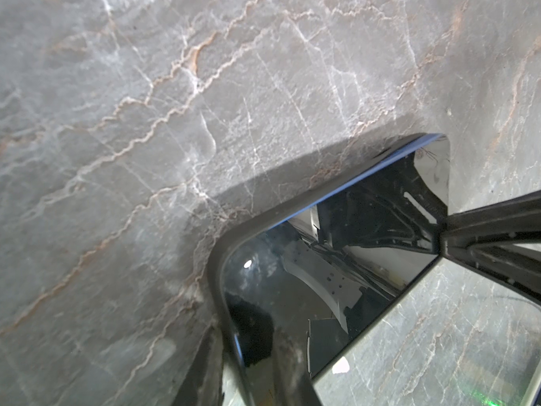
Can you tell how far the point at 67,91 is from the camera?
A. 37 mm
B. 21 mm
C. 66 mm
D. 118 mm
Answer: C.
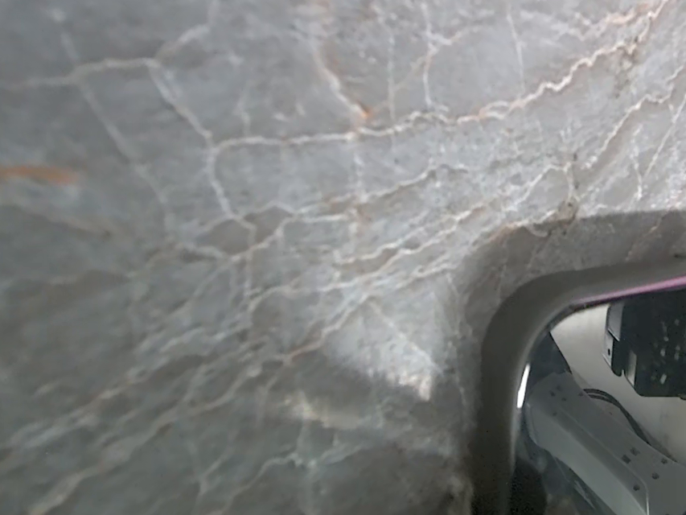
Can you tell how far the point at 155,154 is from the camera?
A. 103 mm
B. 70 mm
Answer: B.
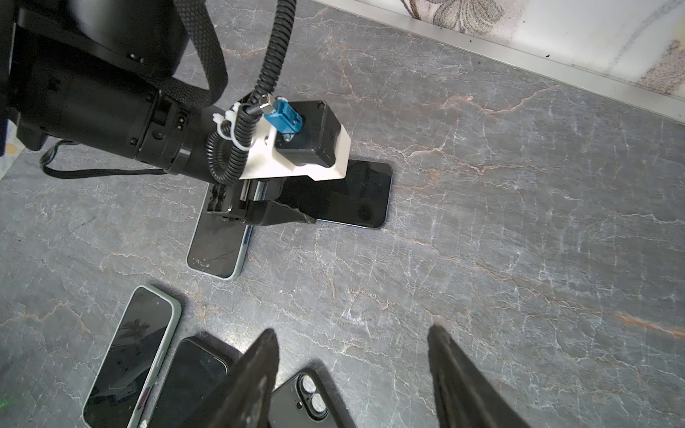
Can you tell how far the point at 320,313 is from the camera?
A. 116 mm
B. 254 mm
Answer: B.
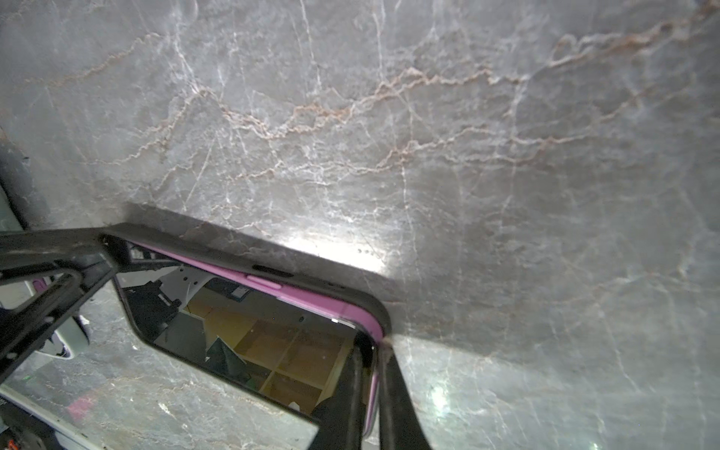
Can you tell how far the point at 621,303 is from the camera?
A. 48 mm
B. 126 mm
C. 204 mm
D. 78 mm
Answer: D.
